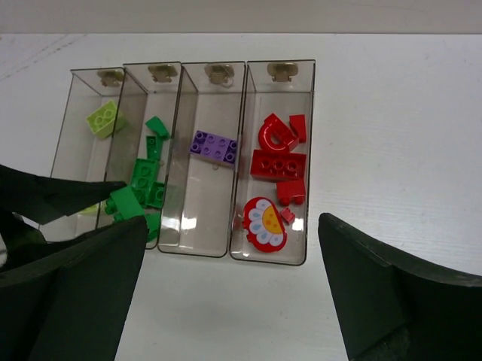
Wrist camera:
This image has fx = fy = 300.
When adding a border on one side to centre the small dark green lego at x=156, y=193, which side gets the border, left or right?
left
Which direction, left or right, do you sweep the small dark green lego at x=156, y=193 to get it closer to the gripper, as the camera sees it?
right
